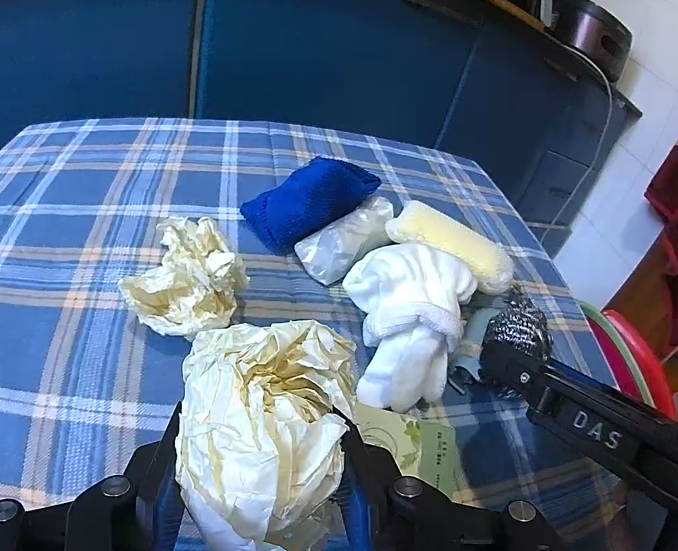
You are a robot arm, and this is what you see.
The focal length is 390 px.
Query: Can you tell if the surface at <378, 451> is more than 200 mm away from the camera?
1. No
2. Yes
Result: 1. No
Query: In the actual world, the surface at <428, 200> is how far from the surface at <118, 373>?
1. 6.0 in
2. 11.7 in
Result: 2. 11.7 in
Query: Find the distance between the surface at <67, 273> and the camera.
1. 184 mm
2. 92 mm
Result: 1. 184 mm
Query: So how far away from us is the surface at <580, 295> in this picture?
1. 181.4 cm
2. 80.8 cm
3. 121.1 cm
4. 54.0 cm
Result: 3. 121.1 cm
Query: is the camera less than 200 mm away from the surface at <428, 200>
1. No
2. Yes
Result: 1. No
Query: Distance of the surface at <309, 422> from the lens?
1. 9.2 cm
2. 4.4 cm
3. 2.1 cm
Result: 1. 9.2 cm
